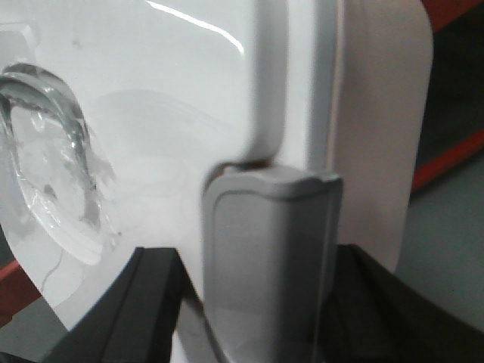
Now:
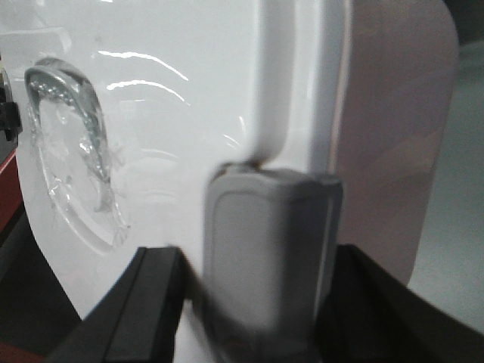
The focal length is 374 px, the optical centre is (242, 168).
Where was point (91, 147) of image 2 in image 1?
[73, 155]
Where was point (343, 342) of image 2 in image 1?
on the gripper
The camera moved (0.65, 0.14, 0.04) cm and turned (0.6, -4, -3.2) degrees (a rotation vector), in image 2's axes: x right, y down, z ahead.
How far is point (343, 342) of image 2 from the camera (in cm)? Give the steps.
Same point in image 1: it moves with the camera, so can't triangulate
Estimated depth ≈ 7.6 cm
